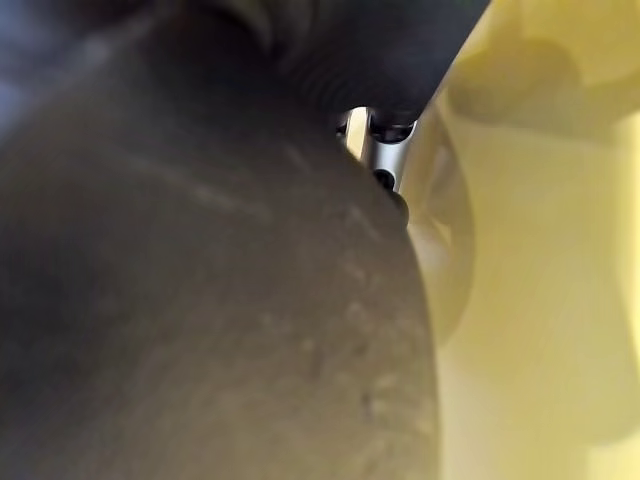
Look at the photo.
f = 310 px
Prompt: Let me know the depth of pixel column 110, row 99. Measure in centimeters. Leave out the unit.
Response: 4.1

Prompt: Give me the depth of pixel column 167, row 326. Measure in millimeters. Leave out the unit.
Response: 37

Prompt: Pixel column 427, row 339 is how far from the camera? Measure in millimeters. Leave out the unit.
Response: 61

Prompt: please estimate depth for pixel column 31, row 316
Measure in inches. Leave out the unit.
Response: 1.3

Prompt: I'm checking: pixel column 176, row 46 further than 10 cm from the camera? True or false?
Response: false

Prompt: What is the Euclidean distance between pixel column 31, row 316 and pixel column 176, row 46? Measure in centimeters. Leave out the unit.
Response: 3.9

